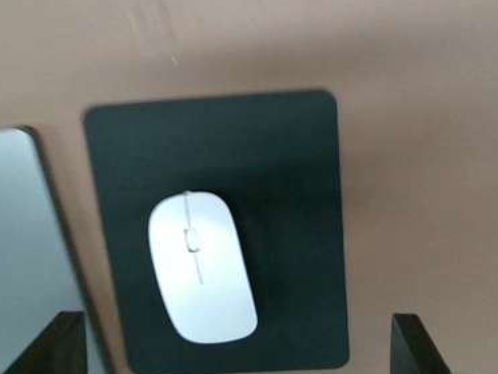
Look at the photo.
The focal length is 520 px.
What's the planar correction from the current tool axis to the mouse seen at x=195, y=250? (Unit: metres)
0.039 left; 0.029 down

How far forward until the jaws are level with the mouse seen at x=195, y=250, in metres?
0.164

